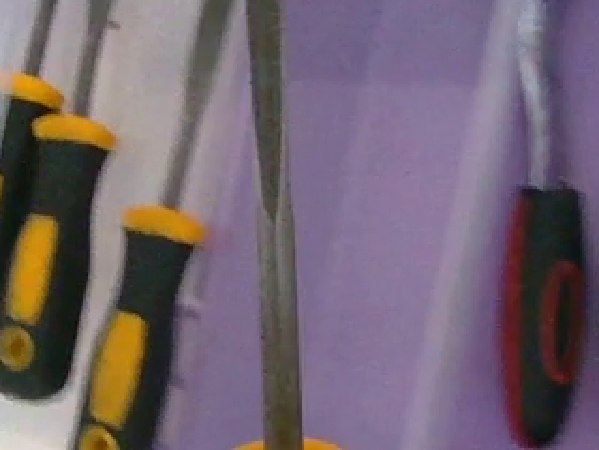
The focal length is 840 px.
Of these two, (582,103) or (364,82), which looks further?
(364,82)

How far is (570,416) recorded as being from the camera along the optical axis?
0.222m

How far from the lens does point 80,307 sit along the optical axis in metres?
0.177

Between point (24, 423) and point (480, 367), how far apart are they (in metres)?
0.120

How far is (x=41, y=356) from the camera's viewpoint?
173 mm

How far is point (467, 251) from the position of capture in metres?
0.234

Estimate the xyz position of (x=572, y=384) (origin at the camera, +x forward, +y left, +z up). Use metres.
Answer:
(0.213, -0.069, -0.041)

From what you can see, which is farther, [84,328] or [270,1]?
[84,328]

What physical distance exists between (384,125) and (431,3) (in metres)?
0.036

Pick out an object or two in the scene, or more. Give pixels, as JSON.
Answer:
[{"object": "screwdriver", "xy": [270, 193]}]

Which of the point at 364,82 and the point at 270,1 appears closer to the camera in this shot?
the point at 270,1

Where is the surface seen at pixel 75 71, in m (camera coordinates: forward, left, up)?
(0.187, 0.050, 0.034)

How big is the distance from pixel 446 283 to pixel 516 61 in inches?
2.45

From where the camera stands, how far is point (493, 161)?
234mm

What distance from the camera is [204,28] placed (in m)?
0.180

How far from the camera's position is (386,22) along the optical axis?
0.246m

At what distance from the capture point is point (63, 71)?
0.188 metres

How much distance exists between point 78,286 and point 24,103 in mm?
42
